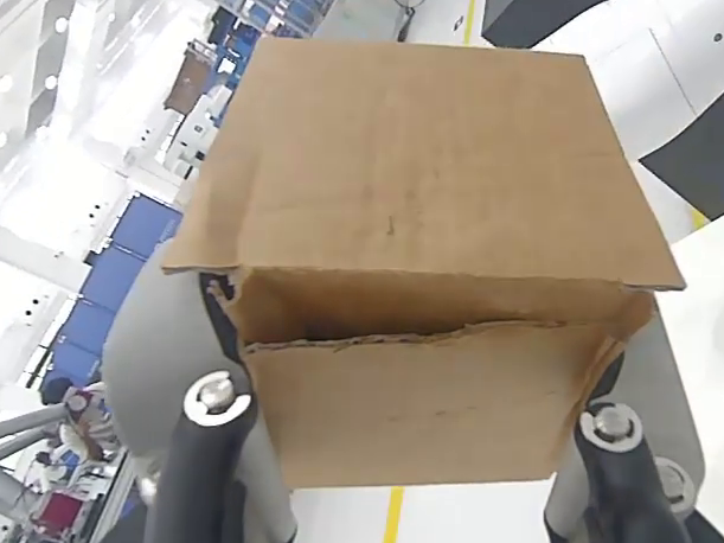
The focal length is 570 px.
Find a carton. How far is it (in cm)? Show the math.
Location: (414, 186)
Edges: (162, 268), (670, 250)
Size in the image = √((670 − 162)² + (268 − 250)²) = 508 px
Actual size ≈ 8.7 cm
Distance from the camera = focal length × actual size ÷ size in the image = 570 × 8.7 ÷ 508 = 9.8 cm
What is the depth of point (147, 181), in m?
7.004
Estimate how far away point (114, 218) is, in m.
6.874
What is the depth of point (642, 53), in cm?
38.0
